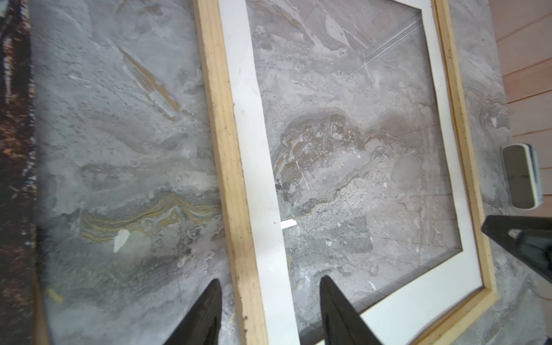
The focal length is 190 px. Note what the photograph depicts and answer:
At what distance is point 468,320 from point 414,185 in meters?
0.171

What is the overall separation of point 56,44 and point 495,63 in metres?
0.620

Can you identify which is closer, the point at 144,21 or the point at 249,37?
the point at 144,21

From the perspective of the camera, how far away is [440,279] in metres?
0.238

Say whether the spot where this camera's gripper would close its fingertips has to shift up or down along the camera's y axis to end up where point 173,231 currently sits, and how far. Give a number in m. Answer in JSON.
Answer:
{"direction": "up", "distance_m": 0.018}

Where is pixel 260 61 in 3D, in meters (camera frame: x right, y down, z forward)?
(-0.010, -0.092, 0.164)

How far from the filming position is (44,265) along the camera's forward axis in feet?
0.336

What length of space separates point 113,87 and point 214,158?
0.240 ft

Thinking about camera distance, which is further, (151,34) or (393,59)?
(393,59)

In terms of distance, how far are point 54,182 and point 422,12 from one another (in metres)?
0.435

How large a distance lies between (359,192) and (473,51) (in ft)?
1.189

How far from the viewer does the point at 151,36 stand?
132mm

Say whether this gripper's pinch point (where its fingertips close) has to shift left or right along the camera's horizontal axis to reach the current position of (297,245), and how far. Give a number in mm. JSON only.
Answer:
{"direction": "right", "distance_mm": 23}

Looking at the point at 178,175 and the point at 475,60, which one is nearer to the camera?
the point at 178,175

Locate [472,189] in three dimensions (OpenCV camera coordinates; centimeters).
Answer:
(28.7, 1.6, 27.5)

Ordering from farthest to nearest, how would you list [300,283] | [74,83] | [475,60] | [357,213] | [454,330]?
[475,60] → [454,330] → [357,213] → [300,283] → [74,83]

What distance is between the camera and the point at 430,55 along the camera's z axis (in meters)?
0.273

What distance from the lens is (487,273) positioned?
0.274 meters

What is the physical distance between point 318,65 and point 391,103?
106mm

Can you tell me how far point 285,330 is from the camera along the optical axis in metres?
0.151

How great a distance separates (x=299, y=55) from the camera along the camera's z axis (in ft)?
0.593

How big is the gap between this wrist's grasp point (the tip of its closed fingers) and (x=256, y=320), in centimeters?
4.9

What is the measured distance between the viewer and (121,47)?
0.409 ft

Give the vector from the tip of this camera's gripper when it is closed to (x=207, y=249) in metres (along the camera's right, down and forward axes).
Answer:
(-0.044, -0.004, 0.041)

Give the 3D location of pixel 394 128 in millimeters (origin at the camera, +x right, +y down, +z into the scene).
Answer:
(145, -54, 227)

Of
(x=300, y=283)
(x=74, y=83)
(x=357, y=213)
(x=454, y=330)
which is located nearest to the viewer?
(x=74, y=83)

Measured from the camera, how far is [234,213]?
12.7cm
